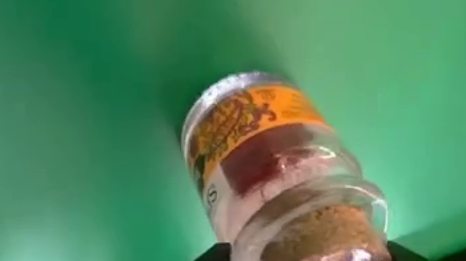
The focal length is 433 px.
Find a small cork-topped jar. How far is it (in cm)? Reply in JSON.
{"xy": [279, 208], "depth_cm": 9.4}
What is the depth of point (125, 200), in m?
0.139
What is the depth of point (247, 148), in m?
0.106
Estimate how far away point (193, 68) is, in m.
0.117
